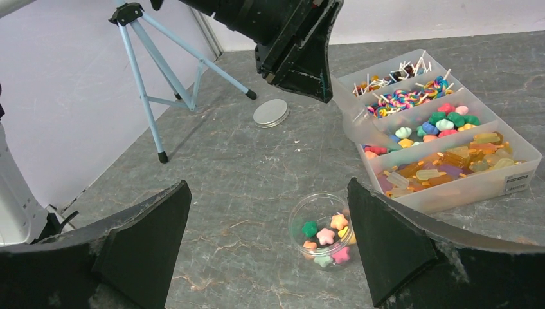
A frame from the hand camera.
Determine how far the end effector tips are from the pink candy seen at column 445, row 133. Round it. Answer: Close to 34cm.
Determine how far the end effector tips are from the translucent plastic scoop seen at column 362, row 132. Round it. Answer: Close to 25cm.
